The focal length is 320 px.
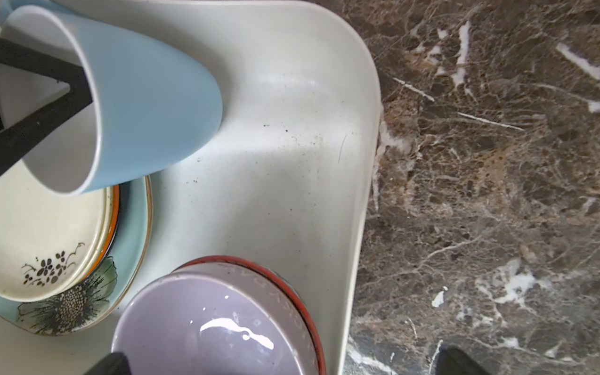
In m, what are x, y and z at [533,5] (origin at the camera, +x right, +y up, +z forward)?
(0.146, 0.107, 0.206)

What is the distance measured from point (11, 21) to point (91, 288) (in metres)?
0.18

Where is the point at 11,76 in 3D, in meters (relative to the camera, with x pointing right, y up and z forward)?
(-0.160, 0.057, 0.167)

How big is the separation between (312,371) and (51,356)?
0.760 ft

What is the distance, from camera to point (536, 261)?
0.678ft

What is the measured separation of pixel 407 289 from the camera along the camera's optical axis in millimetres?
221

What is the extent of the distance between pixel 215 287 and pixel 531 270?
0.19 m

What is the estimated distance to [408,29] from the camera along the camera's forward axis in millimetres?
220

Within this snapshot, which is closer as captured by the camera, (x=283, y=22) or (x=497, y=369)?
(x=283, y=22)

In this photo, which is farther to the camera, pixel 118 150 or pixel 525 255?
pixel 525 255

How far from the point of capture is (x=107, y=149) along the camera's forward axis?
0.472 feet

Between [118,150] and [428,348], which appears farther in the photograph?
[428,348]

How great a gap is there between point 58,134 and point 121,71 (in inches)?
3.17

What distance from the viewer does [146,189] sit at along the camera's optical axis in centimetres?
22.8

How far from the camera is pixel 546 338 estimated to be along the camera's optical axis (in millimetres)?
205

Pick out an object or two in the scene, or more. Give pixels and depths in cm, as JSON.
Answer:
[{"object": "teal flowered plate", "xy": [62, 308], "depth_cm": 25.1}]

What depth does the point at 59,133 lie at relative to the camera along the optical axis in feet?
0.61

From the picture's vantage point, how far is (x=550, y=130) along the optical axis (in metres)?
0.20
